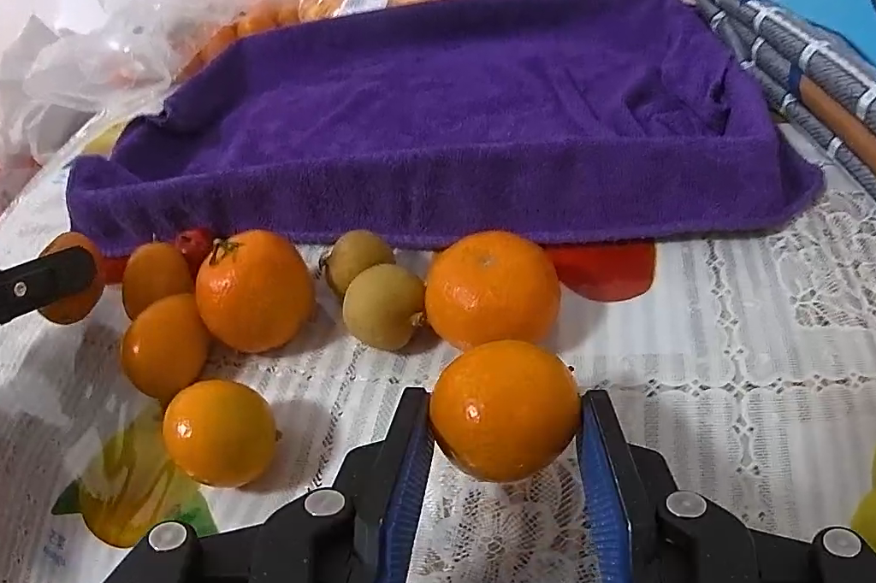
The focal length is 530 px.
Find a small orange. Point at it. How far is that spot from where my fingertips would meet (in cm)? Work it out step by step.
Where the fingertips would meet: pixel (510, 416), depth ≈ 12.9 cm
Small orange: pixel (506, 404), depth ≈ 10.4 cm
Ahead = object depth - fingertip depth = 10.4 - 12.9 = -2.5 cm
Right of the fingertips ≈ -0.1 cm
Down from the fingertips ≈ -1.0 cm
Straight-line distance = √(ahead² + right² + down²) = √((-2.5)² + (-0.1)² + (-1.0)²) = 2.7 cm
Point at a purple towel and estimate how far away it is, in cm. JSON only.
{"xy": [559, 119], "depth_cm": 25.1}
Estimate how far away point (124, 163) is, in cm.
23.5
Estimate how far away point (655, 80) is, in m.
0.263
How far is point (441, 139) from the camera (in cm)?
25.1
